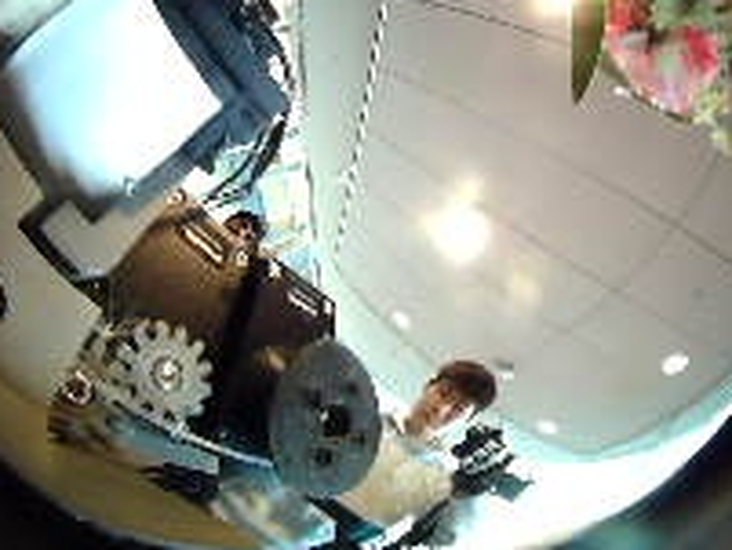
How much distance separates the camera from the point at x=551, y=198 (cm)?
It's roughly 145.6 centimetres from the lens.
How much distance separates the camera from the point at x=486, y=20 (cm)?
It's roughly 95.8 centimetres from the lens.
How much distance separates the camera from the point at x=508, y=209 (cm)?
It's roughly 170.3 centimetres from the lens.
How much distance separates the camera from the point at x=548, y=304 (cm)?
It's roughly 195.7 centimetres from the lens.
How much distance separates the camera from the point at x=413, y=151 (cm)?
It's roughly 192.7 centimetres from the lens.
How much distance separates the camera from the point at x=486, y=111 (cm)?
It's roughly 135.3 centimetres from the lens.
